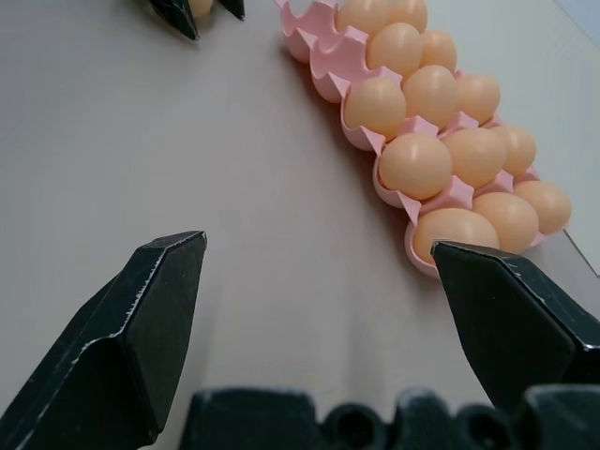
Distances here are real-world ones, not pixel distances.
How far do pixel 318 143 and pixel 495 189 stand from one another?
0.122 metres

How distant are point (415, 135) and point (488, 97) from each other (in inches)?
3.86

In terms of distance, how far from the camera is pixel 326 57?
0.883ft

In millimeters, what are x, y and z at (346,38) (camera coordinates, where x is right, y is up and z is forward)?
(36, 134, 265)

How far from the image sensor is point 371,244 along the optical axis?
23.0 centimetres

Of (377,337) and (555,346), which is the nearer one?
(555,346)

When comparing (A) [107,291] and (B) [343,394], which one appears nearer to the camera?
(A) [107,291]

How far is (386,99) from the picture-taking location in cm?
22.1

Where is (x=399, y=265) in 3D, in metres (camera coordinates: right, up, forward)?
(0.065, -0.026, 0.229)

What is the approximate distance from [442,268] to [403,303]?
0.124m

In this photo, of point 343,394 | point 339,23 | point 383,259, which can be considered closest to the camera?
point 343,394

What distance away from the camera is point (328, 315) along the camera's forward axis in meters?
0.191

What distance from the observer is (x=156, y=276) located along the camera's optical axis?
68 millimetres

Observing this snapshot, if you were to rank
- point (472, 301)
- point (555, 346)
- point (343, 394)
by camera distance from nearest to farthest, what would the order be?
point (555, 346) → point (472, 301) → point (343, 394)

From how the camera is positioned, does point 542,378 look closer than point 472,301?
Yes

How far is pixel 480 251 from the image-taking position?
0.080 metres

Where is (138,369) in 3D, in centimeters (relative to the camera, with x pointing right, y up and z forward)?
(-2.6, -2.4, 6.0)

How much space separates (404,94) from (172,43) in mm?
166

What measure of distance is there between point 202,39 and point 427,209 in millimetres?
204

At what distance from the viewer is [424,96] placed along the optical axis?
24.2 centimetres

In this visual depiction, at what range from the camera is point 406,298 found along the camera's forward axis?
0.712 ft

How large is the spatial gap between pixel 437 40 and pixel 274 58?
0.123 metres

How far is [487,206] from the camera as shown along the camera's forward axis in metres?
0.223
